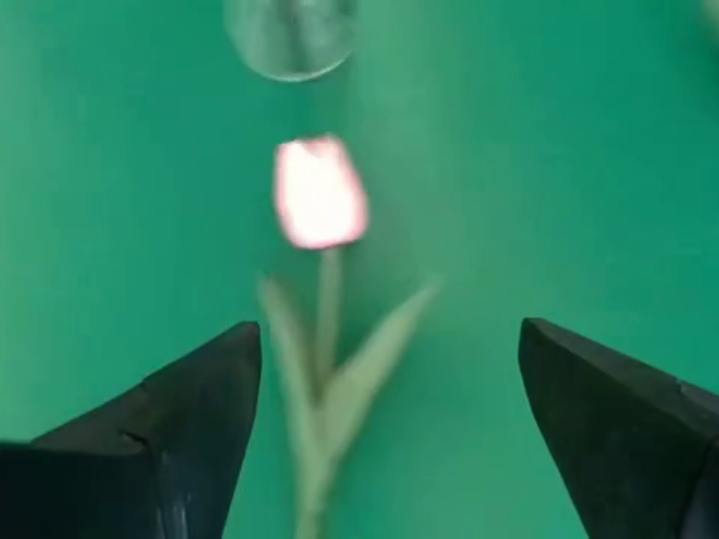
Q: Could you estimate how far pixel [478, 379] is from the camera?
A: 0.21 m
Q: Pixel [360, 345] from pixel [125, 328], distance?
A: 0.10 m
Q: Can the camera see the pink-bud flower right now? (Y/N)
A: Y
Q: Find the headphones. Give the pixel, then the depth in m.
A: no headphones in view
